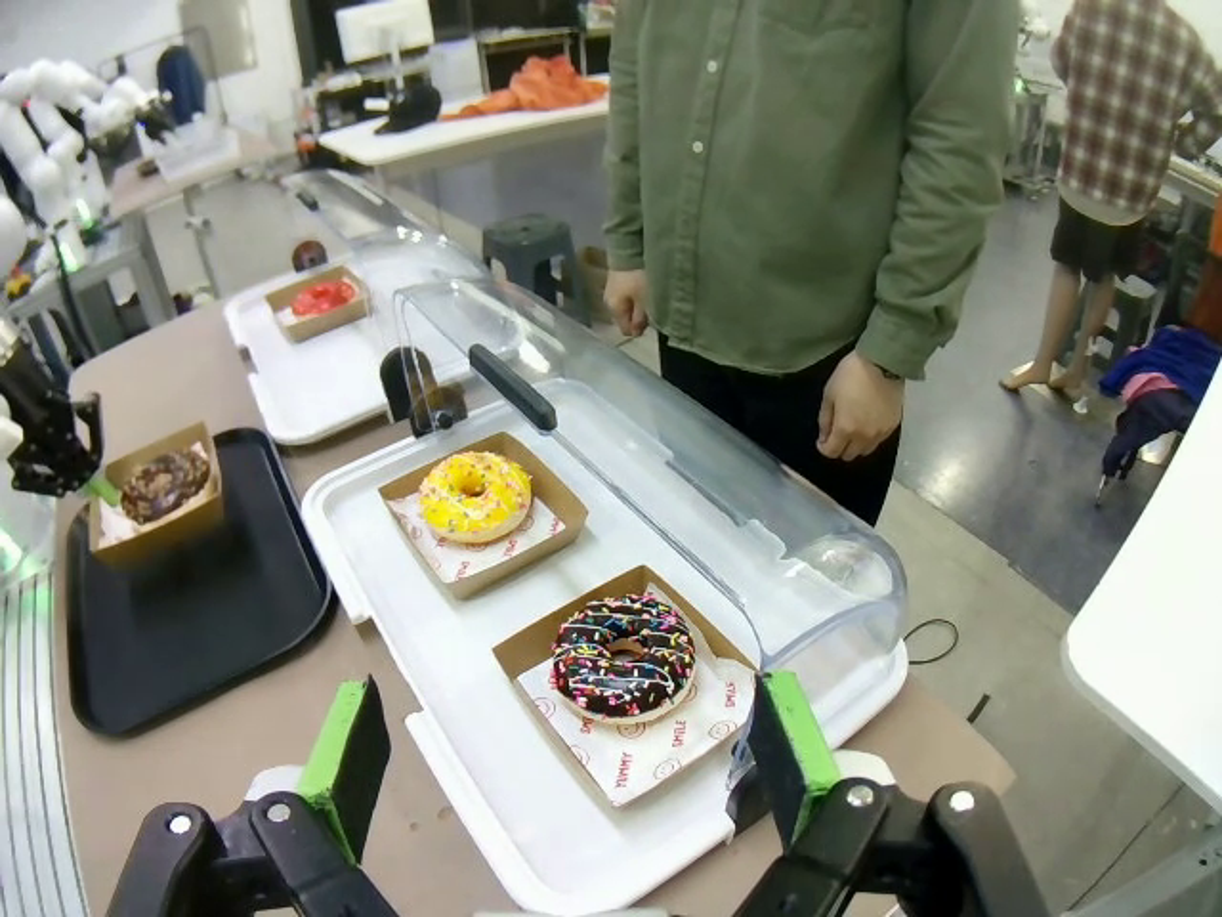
| the yellow donut located at (478, 495) width estimate | 9.2 cm |
| depth at the black tray located at (167, 631) | 50.2 cm |
| the yellow donut located at (478, 495) range from camera | 57.5 cm |
